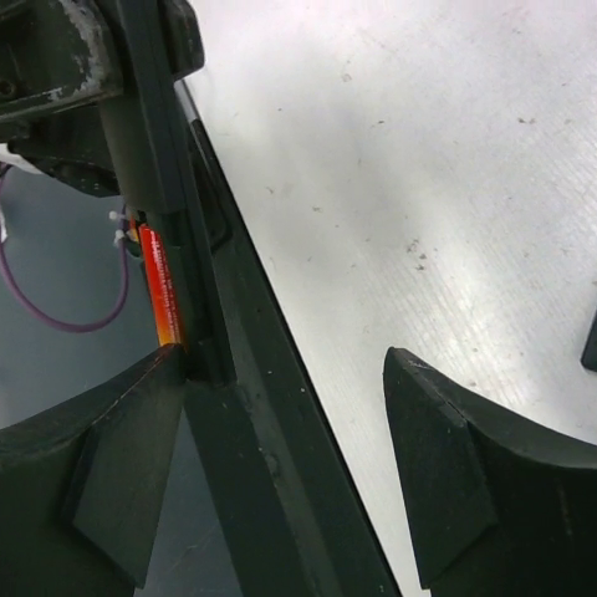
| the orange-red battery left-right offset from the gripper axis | Left 35 mm. |
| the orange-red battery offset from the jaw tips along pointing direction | 9 mm. |
